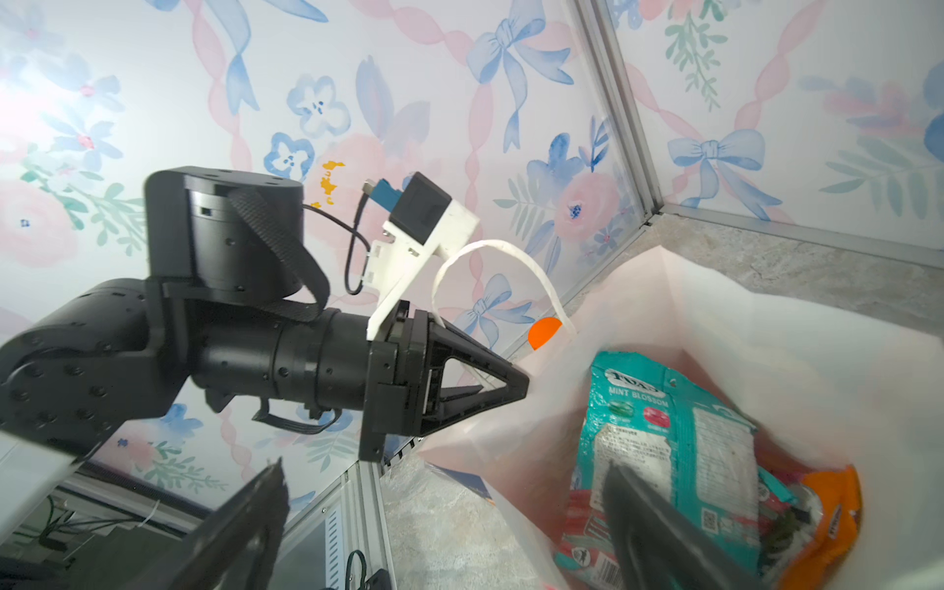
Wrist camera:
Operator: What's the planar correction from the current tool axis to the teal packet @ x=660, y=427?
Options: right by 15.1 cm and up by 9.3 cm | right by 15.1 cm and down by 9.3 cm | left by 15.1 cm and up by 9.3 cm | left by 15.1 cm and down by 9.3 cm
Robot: right by 15.1 cm and down by 9.3 cm
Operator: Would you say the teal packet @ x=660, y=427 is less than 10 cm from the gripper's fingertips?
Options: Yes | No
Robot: No
